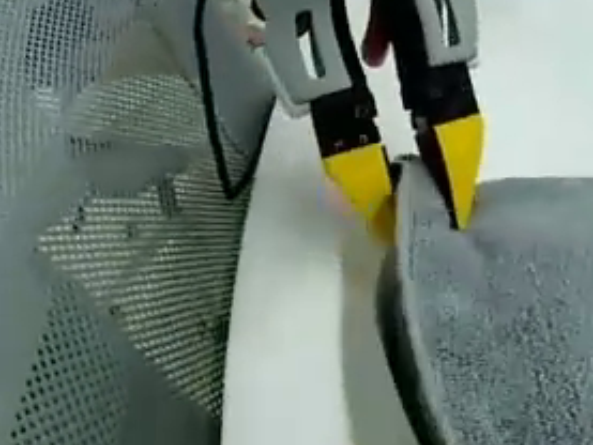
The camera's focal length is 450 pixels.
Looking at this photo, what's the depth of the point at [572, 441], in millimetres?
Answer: around 107 millimetres
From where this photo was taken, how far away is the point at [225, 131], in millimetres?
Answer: around 256 millimetres
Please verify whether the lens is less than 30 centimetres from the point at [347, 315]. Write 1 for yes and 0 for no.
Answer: 1
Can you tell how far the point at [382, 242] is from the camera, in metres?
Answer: around 0.191 metres
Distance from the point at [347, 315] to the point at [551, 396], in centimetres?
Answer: around 8.0 centimetres
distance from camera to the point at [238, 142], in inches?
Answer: around 10.3 inches
